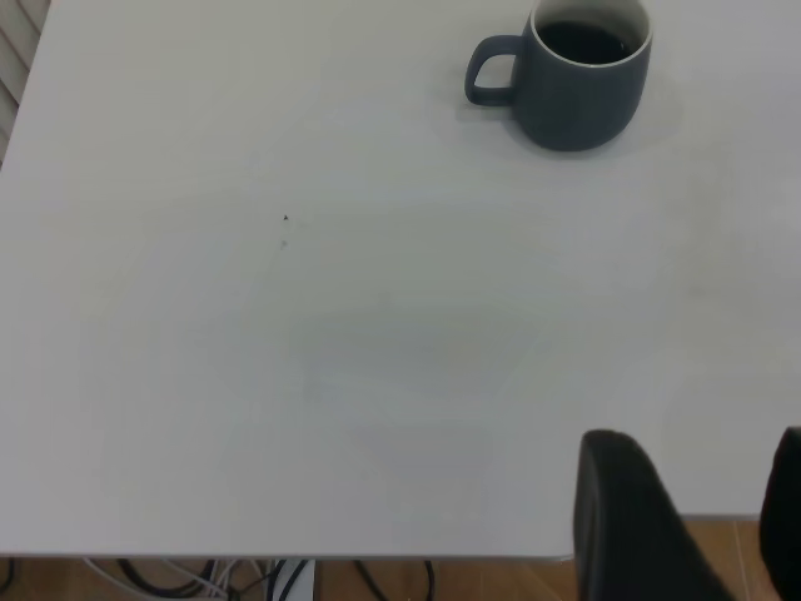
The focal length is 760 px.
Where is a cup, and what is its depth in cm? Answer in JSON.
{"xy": [582, 50], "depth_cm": 55.8}
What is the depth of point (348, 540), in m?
0.450
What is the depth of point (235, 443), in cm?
47.9
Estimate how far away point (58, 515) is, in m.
0.463
